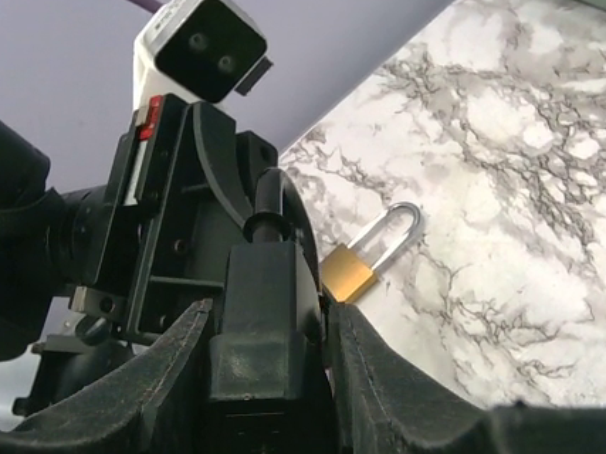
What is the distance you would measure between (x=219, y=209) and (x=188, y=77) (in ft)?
0.239

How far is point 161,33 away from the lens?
244mm

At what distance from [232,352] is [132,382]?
21 mm

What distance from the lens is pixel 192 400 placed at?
104mm

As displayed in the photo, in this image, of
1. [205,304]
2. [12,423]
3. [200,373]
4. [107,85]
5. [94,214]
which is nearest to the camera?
[200,373]

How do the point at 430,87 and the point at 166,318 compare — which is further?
the point at 430,87

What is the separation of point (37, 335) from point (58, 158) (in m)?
0.372

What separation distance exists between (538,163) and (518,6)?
23.4cm

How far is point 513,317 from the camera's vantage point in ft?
1.302

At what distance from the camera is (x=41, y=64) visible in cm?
56.9

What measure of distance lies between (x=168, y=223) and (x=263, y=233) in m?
0.089

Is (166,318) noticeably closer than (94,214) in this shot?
Yes

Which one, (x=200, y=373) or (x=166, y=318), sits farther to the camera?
(x=166, y=318)

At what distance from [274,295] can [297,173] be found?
529 mm

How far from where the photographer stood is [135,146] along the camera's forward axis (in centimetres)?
22.8

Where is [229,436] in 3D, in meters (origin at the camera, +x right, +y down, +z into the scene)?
(-0.014, 0.039, 0.101)

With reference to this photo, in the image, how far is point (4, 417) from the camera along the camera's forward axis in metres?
0.380

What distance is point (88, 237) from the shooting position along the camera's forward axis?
238 millimetres

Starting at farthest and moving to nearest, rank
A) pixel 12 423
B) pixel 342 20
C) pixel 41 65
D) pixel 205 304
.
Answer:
pixel 342 20 → pixel 41 65 → pixel 12 423 → pixel 205 304

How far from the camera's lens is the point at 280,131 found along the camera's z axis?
72.3cm

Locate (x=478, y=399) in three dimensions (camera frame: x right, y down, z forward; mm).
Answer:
(120, 118, 375)

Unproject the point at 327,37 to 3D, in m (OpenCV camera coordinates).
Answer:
(0.030, -0.233, 0.690)

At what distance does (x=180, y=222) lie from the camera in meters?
0.220
